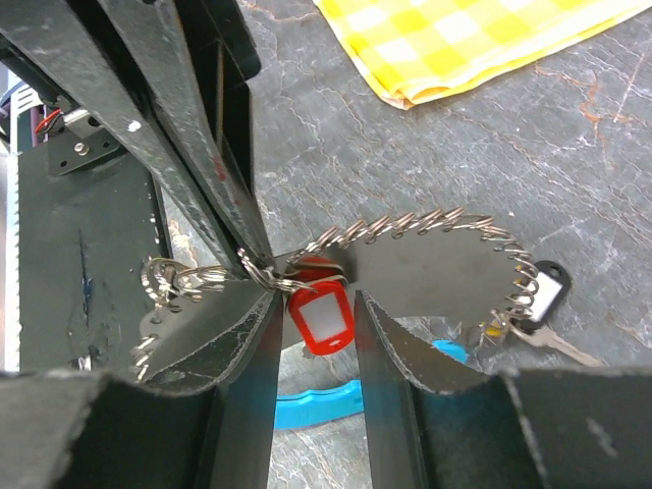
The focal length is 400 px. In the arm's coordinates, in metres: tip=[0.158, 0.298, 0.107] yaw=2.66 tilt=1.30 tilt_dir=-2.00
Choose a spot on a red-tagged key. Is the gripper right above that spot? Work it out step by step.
Red-tagged key: pixel (322, 315)
Where the gripper would land: (319, 301)
Error right in the image: about 0.001 m
Error up in the image: about -0.005 m
Image right, in the arm's axes = (cos(yaw), sin(yaw)) = (cos(2.66), sin(2.66)) = (-0.886, 0.463)
Image up, in the arm's axes = (-sin(yaw), cos(yaw)) = (-0.463, -0.886)
Move = error right * image right + error up * image up = 0.001 * (-0.886, 0.463) + (-0.005) * (-0.463, -0.886) = (0.001, 0.005) m
New position = tip + move = (0.158, 0.298) + (0.001, 0.005) = (0.159, 0.303) m
Length of the move = sqrt(0.001^2 + 0.005^2) = 0.005 m
Lined up (within 0.02 m)? 0.005 < 0.02, so yes
